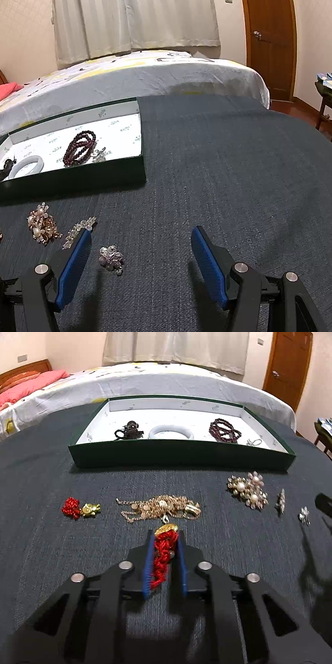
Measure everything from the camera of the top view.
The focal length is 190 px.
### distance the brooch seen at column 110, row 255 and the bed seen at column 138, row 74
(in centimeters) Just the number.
50.9

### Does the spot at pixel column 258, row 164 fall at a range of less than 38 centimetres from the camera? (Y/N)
Y

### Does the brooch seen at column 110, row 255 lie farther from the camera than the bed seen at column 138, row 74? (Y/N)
N

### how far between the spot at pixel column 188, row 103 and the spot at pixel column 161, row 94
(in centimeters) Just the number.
14.6

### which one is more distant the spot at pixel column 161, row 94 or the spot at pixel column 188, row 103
spot at pixel column 161, row 94

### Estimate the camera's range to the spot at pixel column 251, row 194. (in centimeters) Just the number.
18.1

